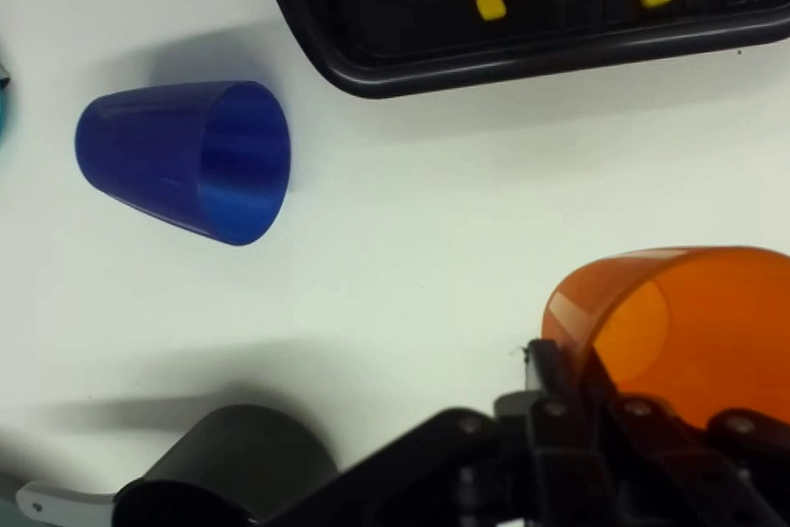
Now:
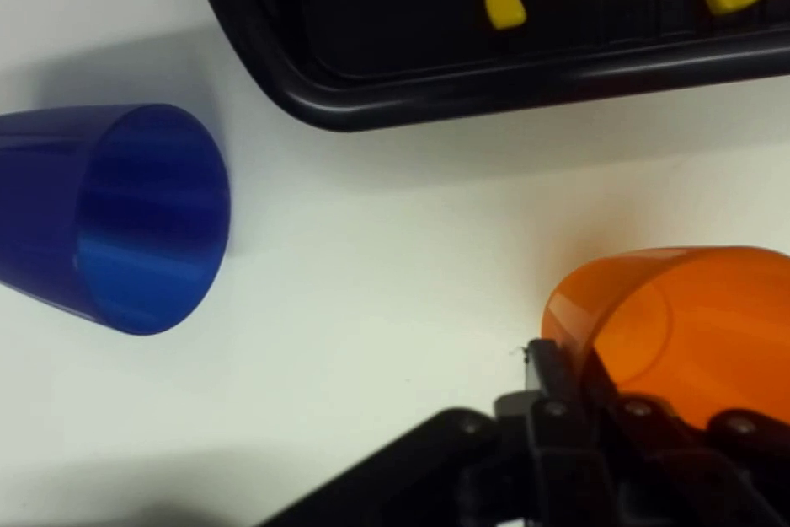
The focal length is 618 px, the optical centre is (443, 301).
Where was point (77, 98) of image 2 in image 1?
[178, 73]
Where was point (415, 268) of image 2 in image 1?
[428, 200]
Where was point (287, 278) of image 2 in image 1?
[333, 208]
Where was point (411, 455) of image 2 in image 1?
on the gripper
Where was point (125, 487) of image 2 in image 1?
[212, 369]
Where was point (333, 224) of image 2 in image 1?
[367, 167]
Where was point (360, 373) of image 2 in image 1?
[387, 281]
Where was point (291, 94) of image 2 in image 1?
[335, 70]
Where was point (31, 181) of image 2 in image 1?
[166, 138]
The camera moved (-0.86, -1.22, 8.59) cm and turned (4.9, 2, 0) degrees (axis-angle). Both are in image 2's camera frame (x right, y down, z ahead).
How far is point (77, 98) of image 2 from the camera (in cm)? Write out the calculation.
Match in image 1: (178, 73)
Lens distortion: small
Without the rotation = (178, 73) rotated by (-4.9, -2, 0) degrees = (160, 128)
Shift in x = 160 - 77 = 83 px
Pixels from centre = 160 - 443 = -283 px
Depth = (focal length · move right - pixels from centre · move ahead) / shift = (618 · (-0.86) - (-283) · 8.59) / 83 = (-531.48 - (-2430.97)) / 83 = 1899.49 / 83 = 22.9 cm
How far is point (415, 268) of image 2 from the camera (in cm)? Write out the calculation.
Match in image 1: (428, 200)
Lens distortion: small
Without the rotation = (428, 200) rotated by (-4.9, -2, 0) degrees = (407, 254)
Shift in y = 254 - 268 = -14 px
Pixels from centre = 254 - 301 = -47 px
Depth = (focal length · move down - pixels from centre · move ahead) / shift = (618 · (-1.22) - (-47) · 8.59) / (-14) = (-753.96 - (-403.73)) / (-14) = -350.23 / (-14) = 25.0 cm
